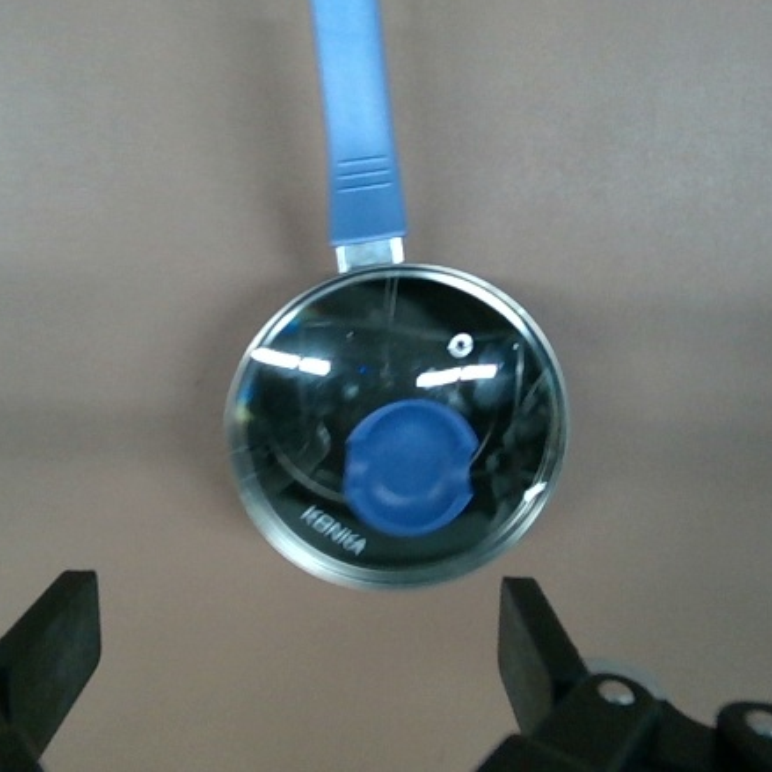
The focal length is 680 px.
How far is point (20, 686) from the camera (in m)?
0.115
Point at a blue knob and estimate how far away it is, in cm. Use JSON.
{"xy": [408, 472], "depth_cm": 29.3}
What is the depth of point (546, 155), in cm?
40.0
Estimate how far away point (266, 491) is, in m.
0.349
